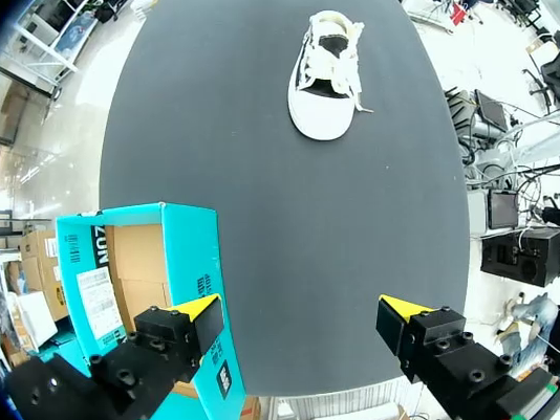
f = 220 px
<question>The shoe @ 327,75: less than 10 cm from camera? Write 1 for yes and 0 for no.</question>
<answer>0</answer>
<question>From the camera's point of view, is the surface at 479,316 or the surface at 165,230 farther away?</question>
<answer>the surface at 479,316</answer>
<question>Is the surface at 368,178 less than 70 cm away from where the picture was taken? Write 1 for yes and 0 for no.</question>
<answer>1</answer>
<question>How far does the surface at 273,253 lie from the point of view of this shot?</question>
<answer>31.3 cm</answer>
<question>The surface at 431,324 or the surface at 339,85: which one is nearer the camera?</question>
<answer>the surface at 431,324</answer>
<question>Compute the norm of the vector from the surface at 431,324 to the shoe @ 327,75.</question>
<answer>29.0 cm</answer>
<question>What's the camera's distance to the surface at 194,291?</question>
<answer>21.7 cm</answer>
